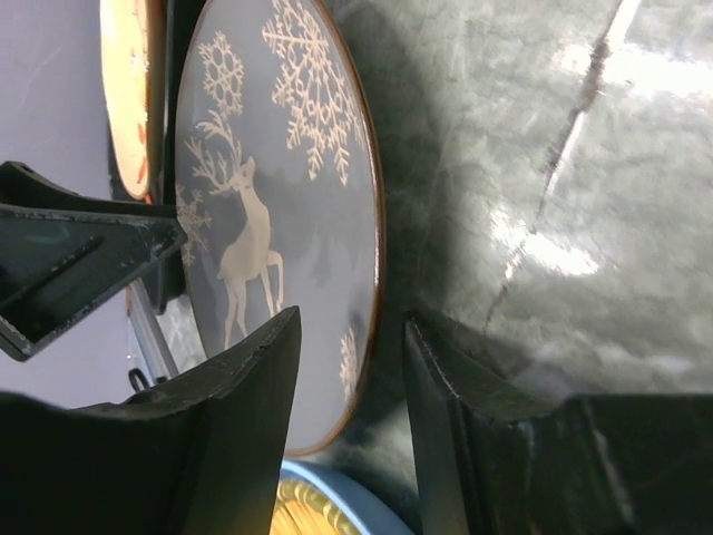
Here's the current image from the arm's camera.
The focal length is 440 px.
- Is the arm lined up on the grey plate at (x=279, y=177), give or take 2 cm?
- no
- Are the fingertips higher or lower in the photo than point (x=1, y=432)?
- higher
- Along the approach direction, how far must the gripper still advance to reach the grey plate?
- approx. 7.8 cm
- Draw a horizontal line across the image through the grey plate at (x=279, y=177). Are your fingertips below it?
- yes
